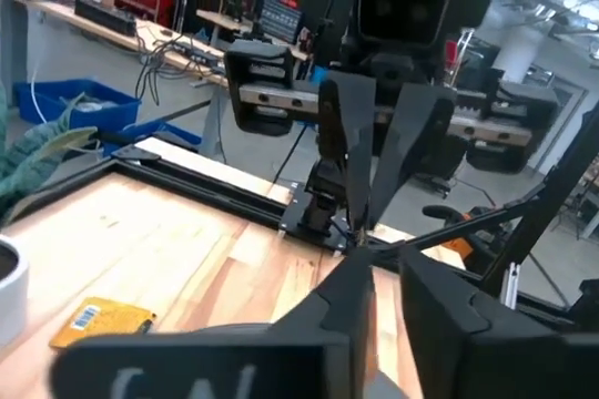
1. How much approach distance remains between the fingertips and the white plant pot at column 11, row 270?
Only counting the approach direction, the white plant pot is forward of the fingertip plane by 17.8 cm.
2. How far to the side of the end effector does the white plant pot lie?
Centering the tool tip on the white plant pot calls for a sideways translation of 31.3 cm to the left.
3. How much should the hand move up or down, in its own frame, to line up with the white plant pot?
Aligning the fingers with the white plant pot, as seen in the wrist camera, takes a vertical move of 10.9 cm down.
